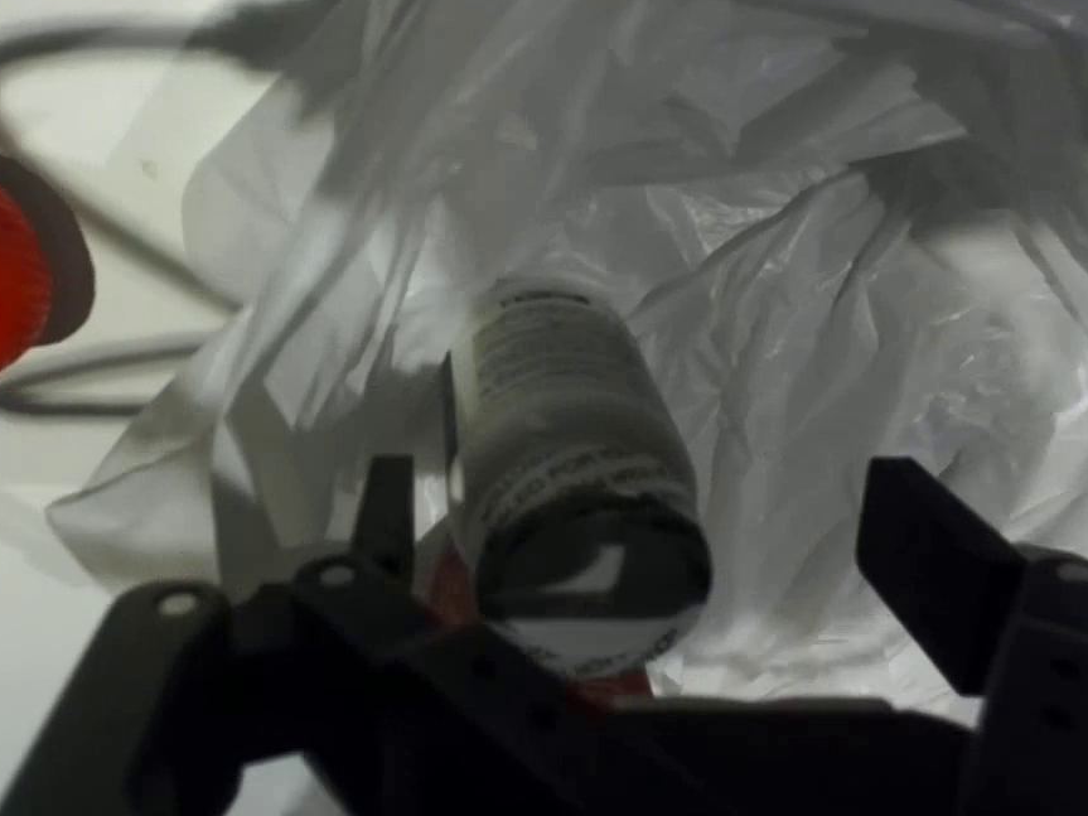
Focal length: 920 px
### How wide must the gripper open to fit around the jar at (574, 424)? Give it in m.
Around 0.040 m

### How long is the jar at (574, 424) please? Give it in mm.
Around 77 mm

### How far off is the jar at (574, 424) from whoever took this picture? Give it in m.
Around 0.157 m

